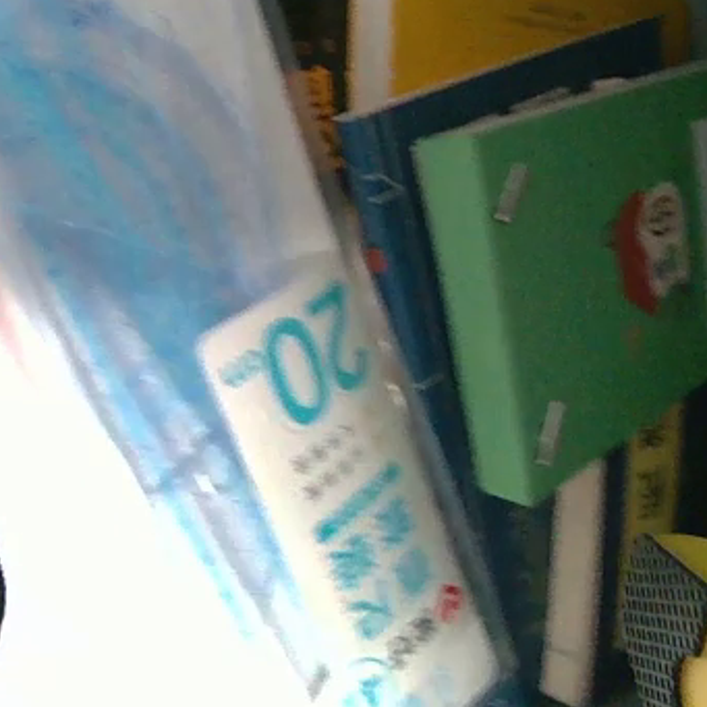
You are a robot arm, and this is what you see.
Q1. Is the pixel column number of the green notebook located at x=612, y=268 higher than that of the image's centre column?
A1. yes

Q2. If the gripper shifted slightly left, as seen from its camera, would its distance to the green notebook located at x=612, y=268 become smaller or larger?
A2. larger

